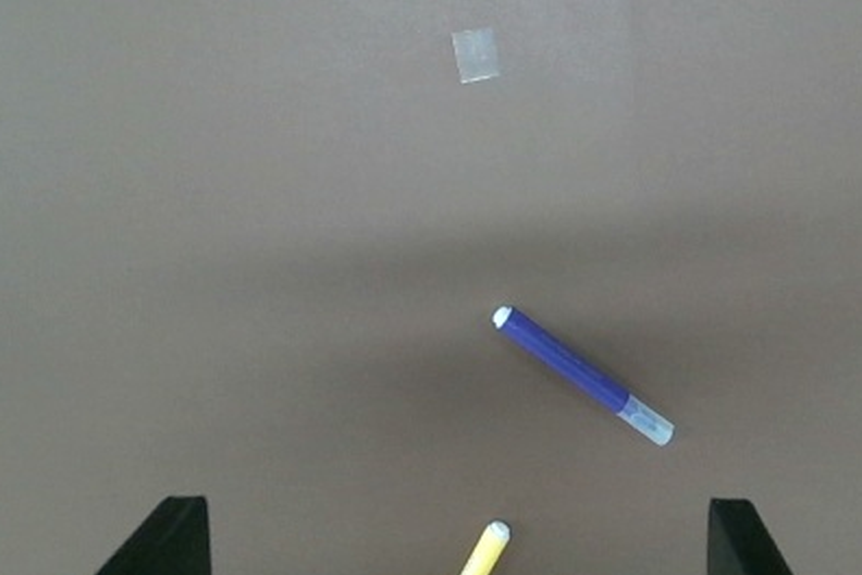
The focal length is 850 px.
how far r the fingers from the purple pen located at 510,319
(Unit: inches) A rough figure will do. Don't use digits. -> Fourteen inches.
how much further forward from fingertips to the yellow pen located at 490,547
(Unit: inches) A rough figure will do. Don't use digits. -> Fourteen inches.
